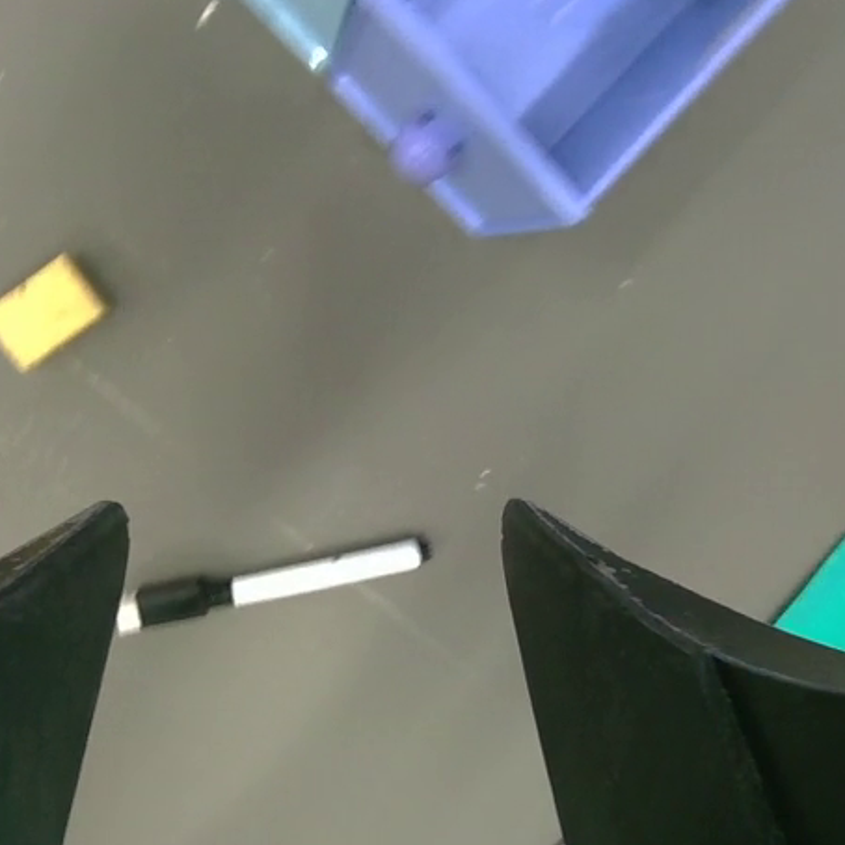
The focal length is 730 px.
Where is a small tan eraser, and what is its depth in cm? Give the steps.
Position in the image: (53, 308)
Endpoints: (0, 345), (87, 281)
Size in the image = √((87 - 0)² + (345 - 281)²) = 108 px
True size ≈ 3.5 cm
Distance = focal length · true size / size in the image = 730 · 3.5 / 108 = 23.7 cm
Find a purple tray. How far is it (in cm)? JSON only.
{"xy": [514, 84], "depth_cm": 24.3}
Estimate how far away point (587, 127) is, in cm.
23.1
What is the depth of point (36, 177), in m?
0.24
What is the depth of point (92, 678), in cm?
12.7
